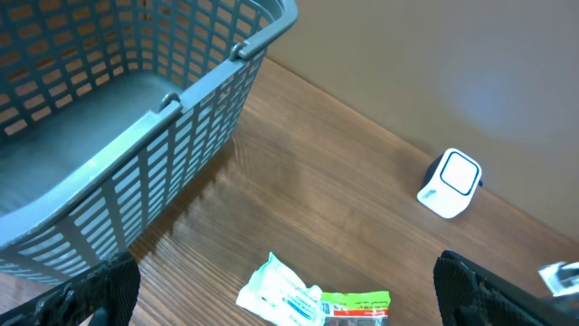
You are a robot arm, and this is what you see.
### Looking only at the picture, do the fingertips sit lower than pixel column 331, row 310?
No.

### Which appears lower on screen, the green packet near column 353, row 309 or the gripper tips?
The green packet near column 353, row 309 is lower in the 2D image.

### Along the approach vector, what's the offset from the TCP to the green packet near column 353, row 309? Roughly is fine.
22 centimeters along the approach axis.

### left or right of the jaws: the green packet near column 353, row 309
Right, no doubt.

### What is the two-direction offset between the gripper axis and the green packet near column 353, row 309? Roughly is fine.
It's 9 centimeters right and 31 centimeters down in the gripper's frame.

